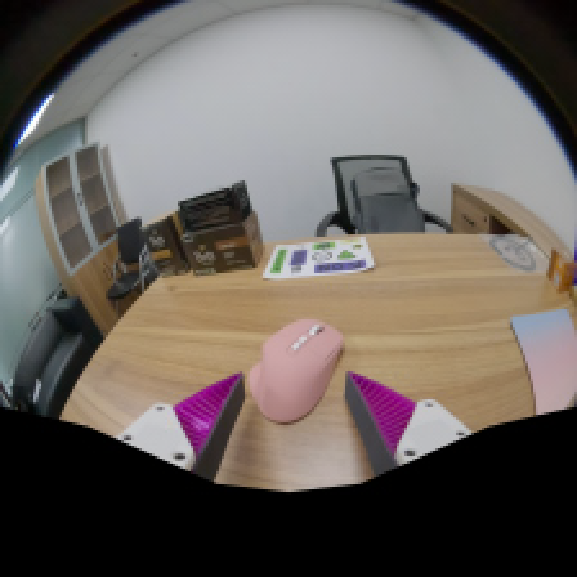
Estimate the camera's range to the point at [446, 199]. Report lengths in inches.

49.5 inches

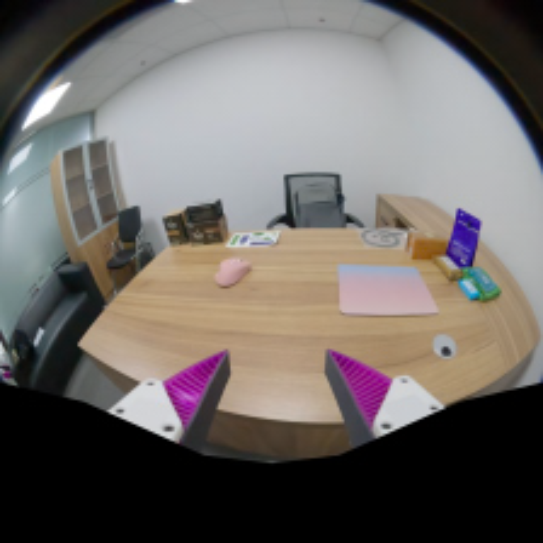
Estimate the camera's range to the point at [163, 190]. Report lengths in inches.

82.2 inches

